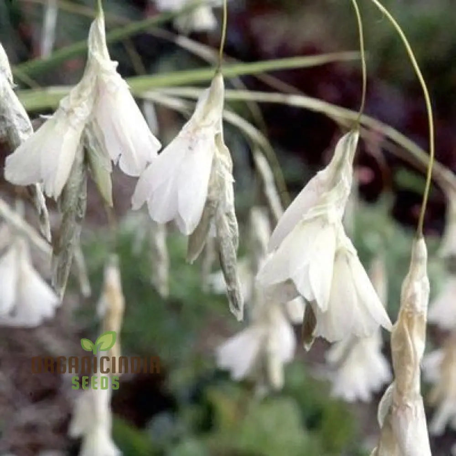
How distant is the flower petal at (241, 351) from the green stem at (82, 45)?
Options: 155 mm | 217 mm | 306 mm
155 mm
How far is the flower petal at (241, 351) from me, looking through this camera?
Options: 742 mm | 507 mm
507 mm
